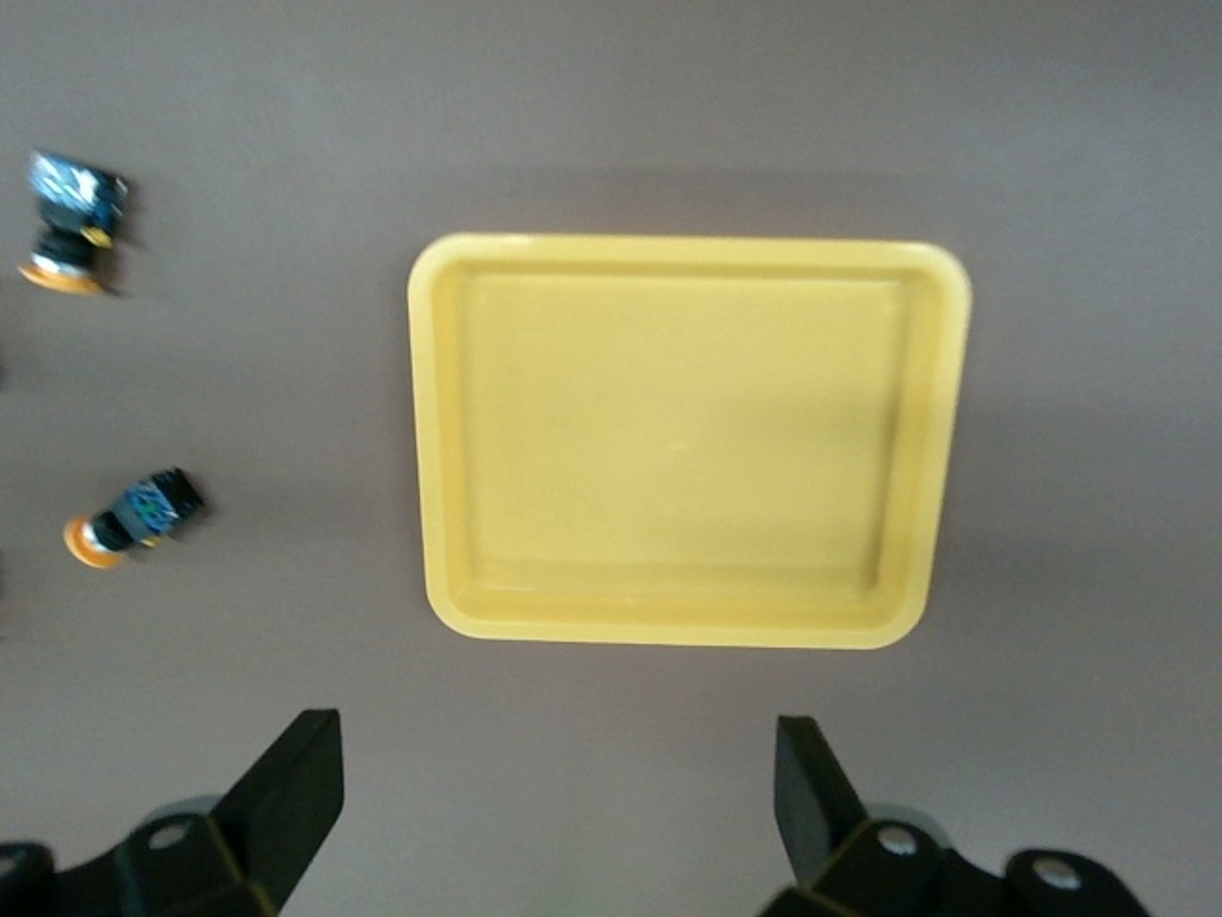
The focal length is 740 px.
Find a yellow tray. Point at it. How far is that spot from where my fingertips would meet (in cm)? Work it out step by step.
Where the fingertips would meet: at (567, 730), depth ≈ 16.4 cm
Yellow tray: at (684, 438), depth ≈ 48.5 cm
Ahead = object depth − fingertip depth = 48.5 − 16.4 = 32.1 cm
Right of the fingertips ≈ 5.6 cm
Down from the fingertips ≈ -7.5 cm
Straight-line distance = √(ahead² + right² + down²) = √(32.1² + 5.6² + (-7.5)²) = 33.4 cm
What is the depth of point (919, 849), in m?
0.102
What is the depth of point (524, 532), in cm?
50.8
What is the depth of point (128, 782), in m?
0.583
